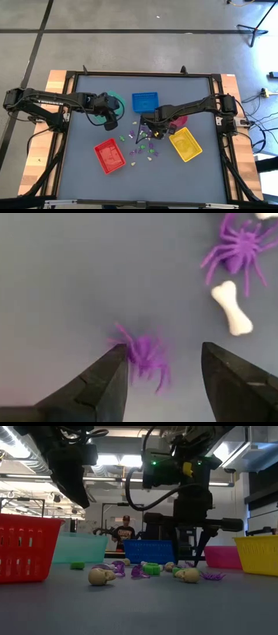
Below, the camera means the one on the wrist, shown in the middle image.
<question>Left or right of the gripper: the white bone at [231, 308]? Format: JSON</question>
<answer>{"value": "right"}</answer>
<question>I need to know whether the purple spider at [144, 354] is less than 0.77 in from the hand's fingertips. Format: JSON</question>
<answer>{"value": true}</answer>
